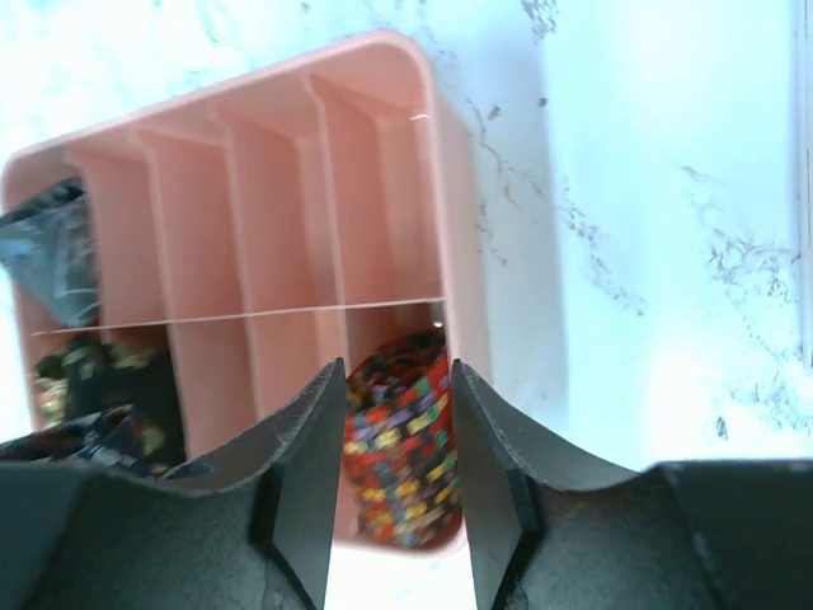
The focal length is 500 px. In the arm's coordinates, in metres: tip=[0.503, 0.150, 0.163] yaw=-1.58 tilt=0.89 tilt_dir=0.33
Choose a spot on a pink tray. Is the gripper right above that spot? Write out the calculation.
Pink tray: pixel (283, 210)
Going straight down, the gripper lands at: (462, 347)
Offset right in the picture: about -0.127 m
Offset up in the picture: about 0.075 m
Picture right, in the arm's axes = (cos(yaw), sin(yaw)) = (cos(-1.58), sin(-1.58)) = (-0.009, -1.000)
Picture up, in the arm's axes = (-sin(yaw), cos(yaw)) = (1.000, -0.009)
Move = offset right * picture right + offset up * picture up = -0.127 * (-0.009, -1.000) + 0.075 * (1.000, -0.009) = (0.076, 0.126) m
Goal = tip + move = (0.503, 0.150) + (0.076, 0.126) = (0.579, 0.276) m
Distance to move = sqrt(0.076^2 + 0.126^2) = 0.147 m
Lined up (within 0.02 m)? 0.147 >= 0.02, so no
